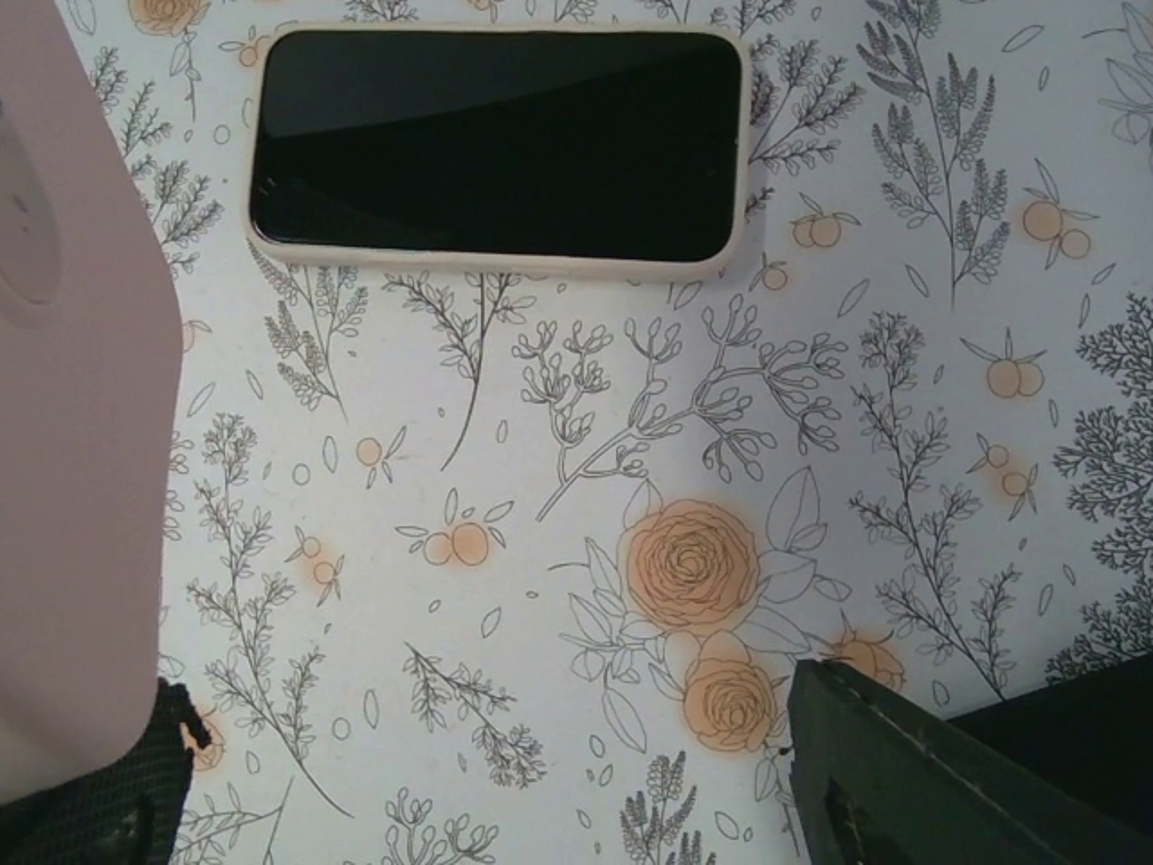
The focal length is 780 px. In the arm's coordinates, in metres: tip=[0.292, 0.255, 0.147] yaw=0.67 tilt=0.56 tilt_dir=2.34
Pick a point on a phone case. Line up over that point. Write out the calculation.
Phone case: pixel (548, 265)
Where the gripper would land: (530, 603)
Error right in the image: about 0.006 m
Error up in the image: about 0.100 m
Image right, in the arm's axes = (cos(yaw), sin(yaw)) = (cos(0.67), sin(0.67)) = (0.784, 0.621)
Image up, in the arm's axes = (-sin(yaw), cos(yaw)) = (-0.621, 0.784)
Move = error right * image right + error up * image up = 0.006 * (0.784, 0.621) + 0.100 * (-0.621, 0.784) = (-0.057, 0.082) m
New position = tip + move = (0.292, 0.255) + (-0.057, 0.082) = (0.235, 0.337) m
Distance to move = sqrt((-0.057)^2 + 0.082^2) = 0.100 m
Already lined up (within 0.02 m)? 0.100 >= 0.02, so no
